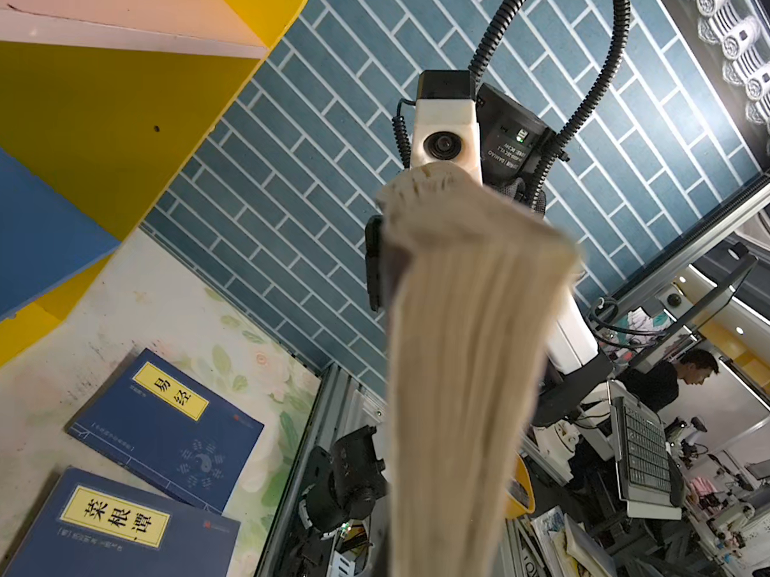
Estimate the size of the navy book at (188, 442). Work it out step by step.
Real span: about 18.7 cm
Edge pixels: (103, 387), (238, 475)
Span in the image = sqrt((238 - 103)^2 + (475 - 387)^2) = 161 px
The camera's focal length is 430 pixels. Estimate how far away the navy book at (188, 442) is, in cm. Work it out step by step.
Distance = focal length * real span / span in the image = 430 * 18.7 / 161 = 49.9 cm
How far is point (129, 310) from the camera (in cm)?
60.5
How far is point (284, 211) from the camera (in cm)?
77.9
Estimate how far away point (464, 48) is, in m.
0.676
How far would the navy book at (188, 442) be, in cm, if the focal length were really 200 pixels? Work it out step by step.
Distance = focal length * real span / span in the image = 200 * 18.7 / 161 = 23.2 cm
